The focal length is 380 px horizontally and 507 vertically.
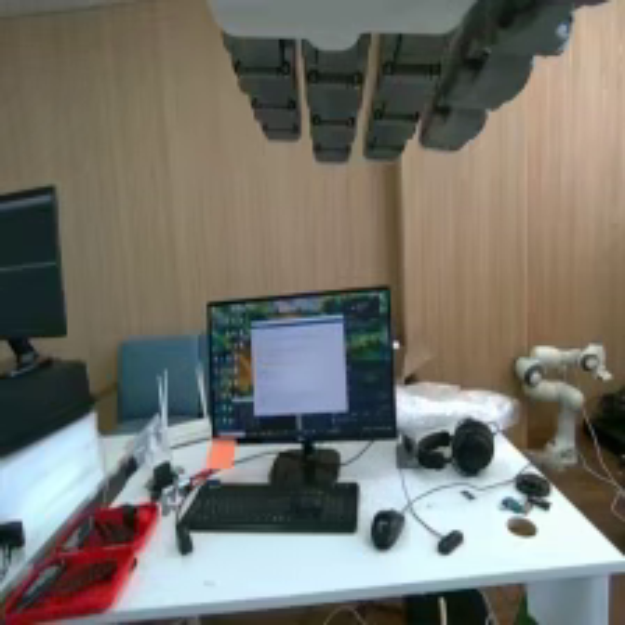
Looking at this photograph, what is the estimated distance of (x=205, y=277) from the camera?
2826mm

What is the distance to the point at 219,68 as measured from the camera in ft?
8.898

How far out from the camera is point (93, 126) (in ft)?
9.020

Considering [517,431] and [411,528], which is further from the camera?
[517,431]

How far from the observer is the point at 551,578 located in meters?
0.743

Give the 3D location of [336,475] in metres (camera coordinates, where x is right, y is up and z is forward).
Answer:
(0.056, -0.350, 1.079)

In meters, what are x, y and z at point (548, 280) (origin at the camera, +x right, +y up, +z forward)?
(1.672, 0.168, 2.740)

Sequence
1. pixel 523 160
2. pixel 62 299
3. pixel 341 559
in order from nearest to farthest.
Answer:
pixel 341 559 → pixel 62 299 → pixel 523 160

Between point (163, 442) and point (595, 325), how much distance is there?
9.773ft

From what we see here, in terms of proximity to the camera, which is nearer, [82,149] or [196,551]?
[196,551]

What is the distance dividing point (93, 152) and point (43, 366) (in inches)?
79.11

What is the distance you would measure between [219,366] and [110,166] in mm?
2219

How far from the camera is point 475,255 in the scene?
2.588 m

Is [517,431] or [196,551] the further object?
[517,431]

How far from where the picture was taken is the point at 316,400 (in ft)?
3.628

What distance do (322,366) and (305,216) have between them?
5.946 feet

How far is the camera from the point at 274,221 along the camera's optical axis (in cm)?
279.8

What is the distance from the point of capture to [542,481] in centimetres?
96.1

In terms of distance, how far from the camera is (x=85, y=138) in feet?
9.040

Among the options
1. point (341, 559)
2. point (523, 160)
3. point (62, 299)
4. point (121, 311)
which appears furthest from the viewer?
point (121, 311)

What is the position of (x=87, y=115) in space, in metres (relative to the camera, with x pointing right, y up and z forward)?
(-1.654, 1.067, 2.743)

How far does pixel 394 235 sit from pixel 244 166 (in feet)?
3.811

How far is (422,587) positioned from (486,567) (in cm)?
13.5
